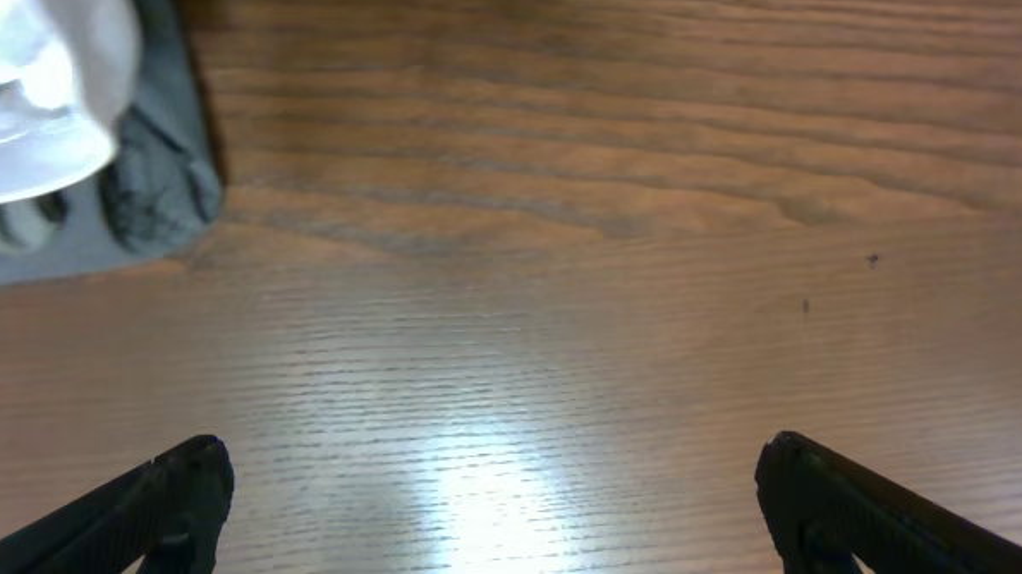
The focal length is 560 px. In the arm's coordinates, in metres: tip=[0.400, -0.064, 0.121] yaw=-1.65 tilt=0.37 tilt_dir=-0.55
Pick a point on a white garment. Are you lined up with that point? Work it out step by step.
White garment: at (40, 24)
Spot straight below the gripper: (437, 307)
Offset right in the picture ≈ -0.085 m
Offset up in the picture ≈ 0.077 m
Picture right, in the arm's axes = (cos(yaw), sin(yaw)) = (cos(-1.65), sin(-1.65)) = (-0.079, -0.997)
Picture up, in the arm's axes = (-sin(yaw), cos(yaw)) = (0.997, -0.079)
Move = offset right × picture right + offset up × picture up = -0.085 × (-0.079, -0.997) + 0.077 × (0.997, -0.079) = (0.083, 0.079) m
Target = tip + move = (0.400, -0.064) + (0.083, 0.079) = (0.483, 0.015) m
Length of the move = √(0.083² + 0.079²) = 0.115 m
Lined up (within 0.02 m)? 0.115 ≥ 0.02, so no
